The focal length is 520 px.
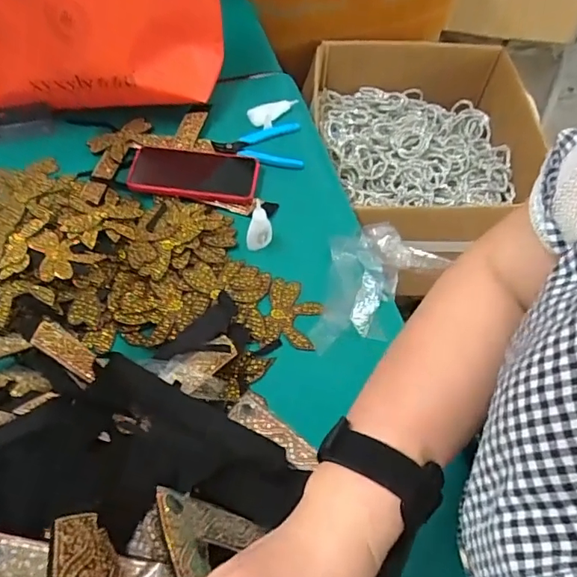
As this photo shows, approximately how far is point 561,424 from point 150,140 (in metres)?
0.624

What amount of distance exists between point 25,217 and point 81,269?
12.3cm

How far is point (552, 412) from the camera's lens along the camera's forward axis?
0.212 meters

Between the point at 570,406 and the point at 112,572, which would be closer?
the point at 570,406

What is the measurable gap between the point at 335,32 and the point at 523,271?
0.878 meters

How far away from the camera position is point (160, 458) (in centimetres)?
38.2

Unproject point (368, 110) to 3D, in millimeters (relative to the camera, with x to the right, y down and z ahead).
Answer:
(154, -345, 1005)

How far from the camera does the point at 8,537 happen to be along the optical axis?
1.043 ft

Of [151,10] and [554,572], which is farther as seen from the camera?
[151,10]

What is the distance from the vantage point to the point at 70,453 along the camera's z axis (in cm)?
38.4

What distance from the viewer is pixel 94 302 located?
56.9 cm

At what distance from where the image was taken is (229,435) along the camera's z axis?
0.434 metres

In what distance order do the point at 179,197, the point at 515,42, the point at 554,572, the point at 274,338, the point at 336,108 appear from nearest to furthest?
1. the point at 554,572
2. the point at 274,338
3. the point at 179,197
4. the point at 336,108
5. the point at 515,42

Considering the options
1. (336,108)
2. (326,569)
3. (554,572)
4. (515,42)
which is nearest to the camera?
(554,572)

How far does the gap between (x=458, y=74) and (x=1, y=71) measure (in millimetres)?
806

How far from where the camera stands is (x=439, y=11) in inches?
40.85

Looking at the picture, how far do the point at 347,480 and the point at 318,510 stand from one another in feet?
0.073

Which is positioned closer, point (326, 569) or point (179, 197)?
point (326, 569)

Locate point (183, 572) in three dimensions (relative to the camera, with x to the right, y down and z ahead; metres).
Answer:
(-0.062, 0.167, 0.305)

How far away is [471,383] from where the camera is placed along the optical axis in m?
0.303

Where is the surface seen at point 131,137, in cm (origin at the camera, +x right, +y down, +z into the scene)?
(-21.7, -20.8, 70.4)

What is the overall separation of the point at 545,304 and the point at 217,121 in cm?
58.5

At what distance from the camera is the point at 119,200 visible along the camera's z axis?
2.131 ft
